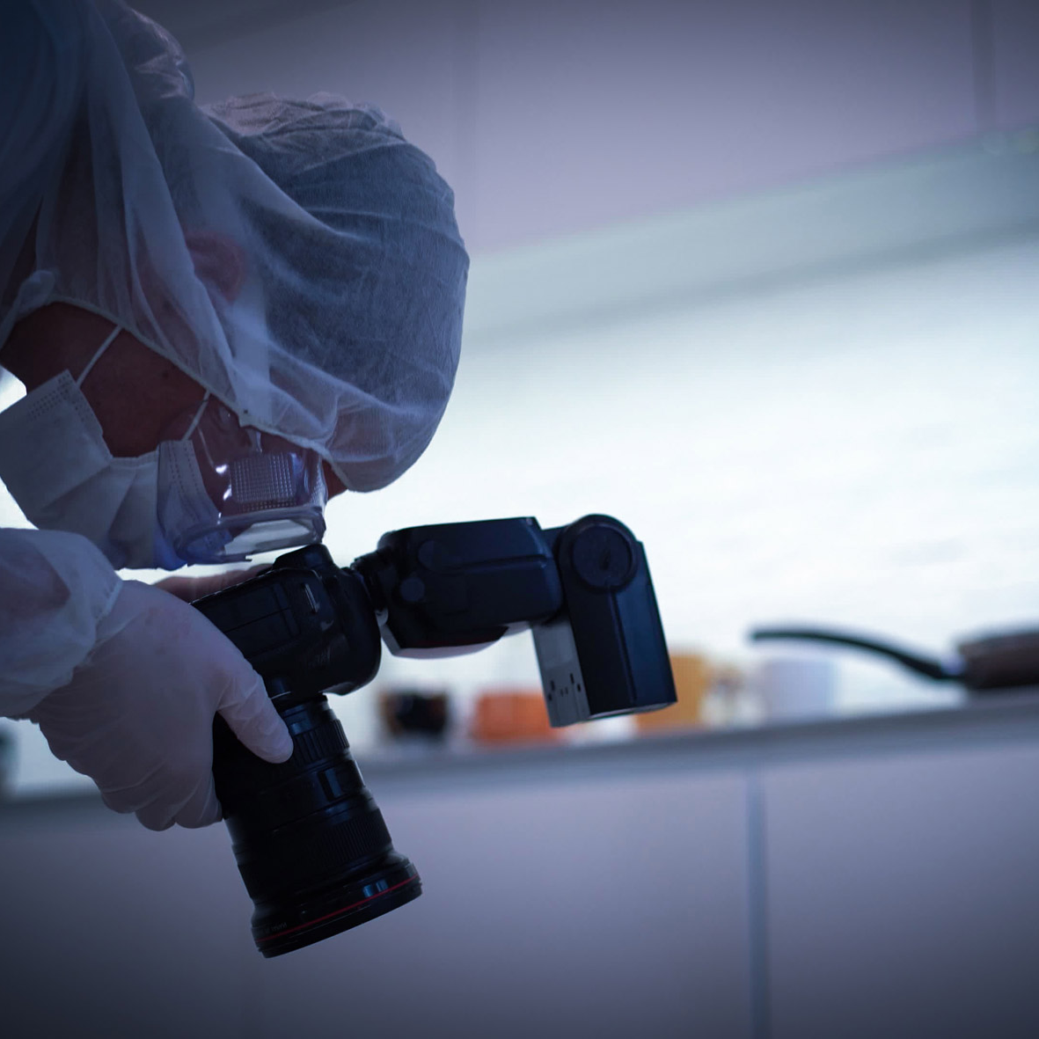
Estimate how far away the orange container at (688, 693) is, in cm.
177.4
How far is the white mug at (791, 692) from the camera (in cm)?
171.4
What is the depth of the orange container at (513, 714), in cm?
180.2
